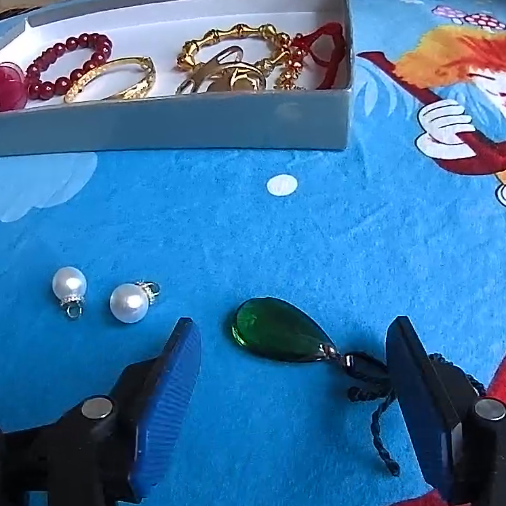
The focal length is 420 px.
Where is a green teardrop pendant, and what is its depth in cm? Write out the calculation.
Pixel: (269, 327)
Endpoints: (235, 316), (336, 350)
Span in the image = √((336 − 235)² + (350 − 316)²) = 107 px
Real span ≈ 3.4 cm
Depth = focal length × real span / span in the image = 420 × 3.4 / 107 = 13.3 cm
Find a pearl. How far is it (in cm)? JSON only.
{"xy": [129, 302], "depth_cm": 13.2}
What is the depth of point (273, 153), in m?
0.190
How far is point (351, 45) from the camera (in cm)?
19.1
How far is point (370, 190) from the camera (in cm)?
17.2
